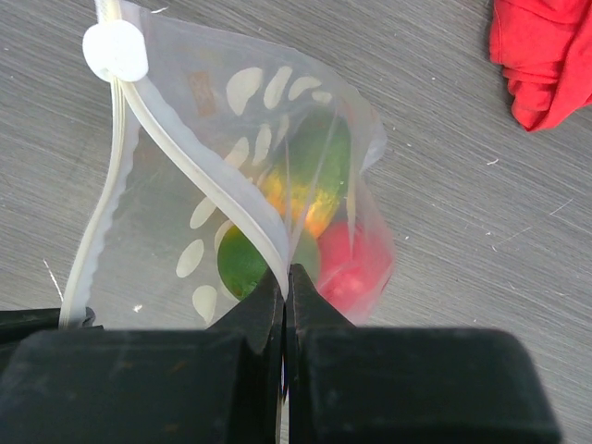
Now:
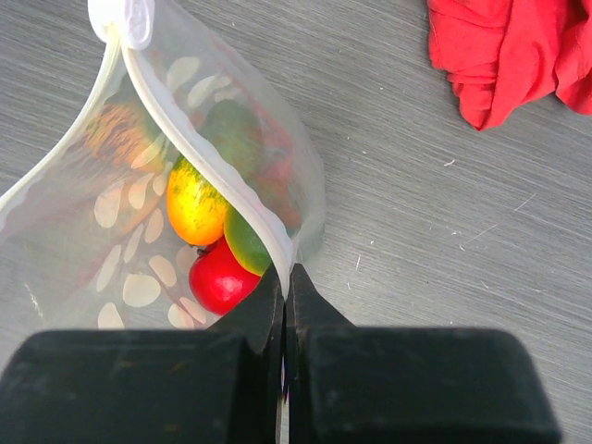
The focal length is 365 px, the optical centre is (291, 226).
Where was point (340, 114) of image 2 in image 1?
[389, 102]
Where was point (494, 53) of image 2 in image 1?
[561, 51]
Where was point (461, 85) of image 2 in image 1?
[518, 82]
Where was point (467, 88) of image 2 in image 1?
[525, 86]
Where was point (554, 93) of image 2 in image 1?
out of view
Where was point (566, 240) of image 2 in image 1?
out of view
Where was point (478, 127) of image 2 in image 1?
[528, 127]
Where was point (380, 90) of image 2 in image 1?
[432, 80]
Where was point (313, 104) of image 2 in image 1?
[361, 90]
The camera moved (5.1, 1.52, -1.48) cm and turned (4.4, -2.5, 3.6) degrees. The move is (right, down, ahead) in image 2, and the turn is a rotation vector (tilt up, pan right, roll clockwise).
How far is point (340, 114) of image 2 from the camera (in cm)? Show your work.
In image 1: (389, 102)
Lens distortion: small
Without the rotation = (389, 102) rotated by (-4.4, 2.5, -3.6) degrees = (397, 125)
Disparity in x = 397 - 340 = 57 px
Pixels from centre = 397 - 291 = 106 px
Depth = (focal length * move right - pixels from centre * move ahead) / disparity = (365 * 5.1 - 106 * (-1.48)) / 57 = (1861.5 - (-156.88)) / 57 = 2018.38 / 57 = 35.4 cm
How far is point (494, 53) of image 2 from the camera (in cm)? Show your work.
In image 1: (561, 51)
Lens distortion: small
Without the rotation = (561, 51) rotated by (-4.4, 2.5, -3.6) degrees = (565, 62)
Disparity in x = 565 - 494 = 71 px
Pixels from centre = 565 - 291 = 274 px
Depth = (focal length * move right - pixels from centre * move ahead) / disparity = (365 * 5.1 - 274 * (-1.48)) / 71 = (1861.5 - (-405.52)) / 71 = 2267.02 / 71 = 31.9 cm
